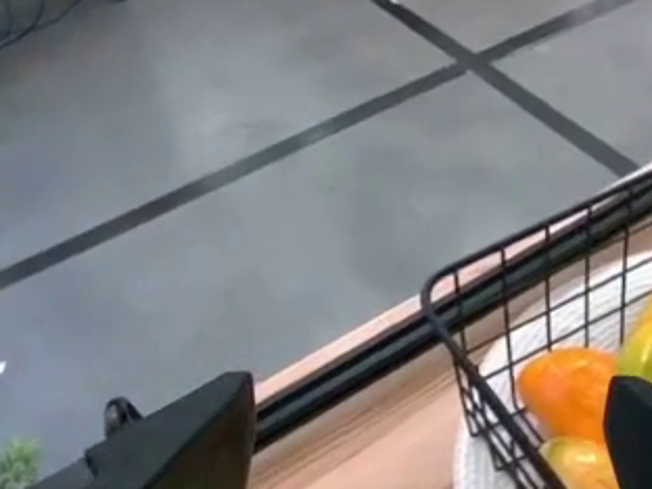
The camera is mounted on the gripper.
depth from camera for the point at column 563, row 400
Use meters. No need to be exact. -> about 0.36 meters
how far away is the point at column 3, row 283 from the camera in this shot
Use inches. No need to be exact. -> about 74 inches
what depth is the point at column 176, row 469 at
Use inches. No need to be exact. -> about 3 inches
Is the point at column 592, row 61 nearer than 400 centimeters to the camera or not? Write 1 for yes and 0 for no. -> 1
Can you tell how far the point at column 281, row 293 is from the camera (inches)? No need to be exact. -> about 66 inches
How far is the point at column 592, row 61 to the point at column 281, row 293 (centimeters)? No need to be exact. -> about 131 centimeters
